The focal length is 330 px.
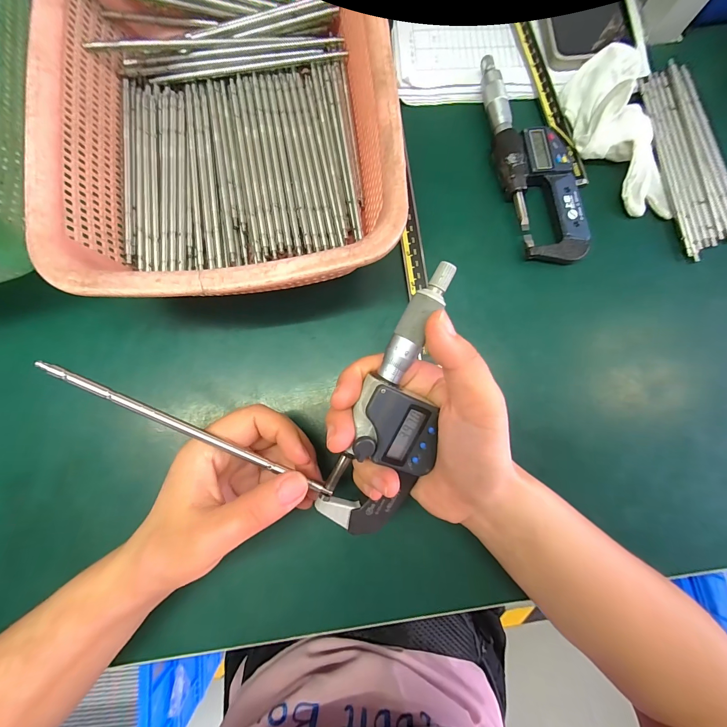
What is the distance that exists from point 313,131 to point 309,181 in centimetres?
4.5

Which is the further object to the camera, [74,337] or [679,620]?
[74,337]

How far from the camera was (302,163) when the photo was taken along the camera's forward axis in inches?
10.02

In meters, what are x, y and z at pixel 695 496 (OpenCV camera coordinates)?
(0.241, 0.096, 0.238)

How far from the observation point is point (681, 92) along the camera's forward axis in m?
0.273

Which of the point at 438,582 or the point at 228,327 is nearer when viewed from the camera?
the point at 438,582

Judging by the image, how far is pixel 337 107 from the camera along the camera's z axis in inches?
10.30

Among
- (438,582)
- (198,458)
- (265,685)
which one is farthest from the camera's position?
(265,685)

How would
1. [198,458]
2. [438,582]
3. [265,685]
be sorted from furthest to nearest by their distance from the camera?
1. [265,685]
2. [438,582]
3. [198,458]

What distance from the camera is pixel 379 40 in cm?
20.8

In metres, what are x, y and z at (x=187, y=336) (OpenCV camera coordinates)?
(-0.140, -0.021, 0.259)

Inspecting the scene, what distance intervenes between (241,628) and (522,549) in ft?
0.621

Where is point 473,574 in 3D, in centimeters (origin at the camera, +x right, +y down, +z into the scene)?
(7.6, 14.6, 22.7)

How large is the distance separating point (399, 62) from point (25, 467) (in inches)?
17.26

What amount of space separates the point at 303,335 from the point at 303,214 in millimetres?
91

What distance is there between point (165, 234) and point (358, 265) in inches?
6.38

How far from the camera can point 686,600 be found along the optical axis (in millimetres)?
193

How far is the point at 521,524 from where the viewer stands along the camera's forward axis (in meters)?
0.173

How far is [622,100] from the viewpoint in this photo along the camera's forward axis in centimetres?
25.2

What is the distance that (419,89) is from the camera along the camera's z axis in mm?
283

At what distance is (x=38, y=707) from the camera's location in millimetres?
170

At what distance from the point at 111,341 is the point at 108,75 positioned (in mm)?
205

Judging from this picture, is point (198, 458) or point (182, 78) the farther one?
point (182, 78)
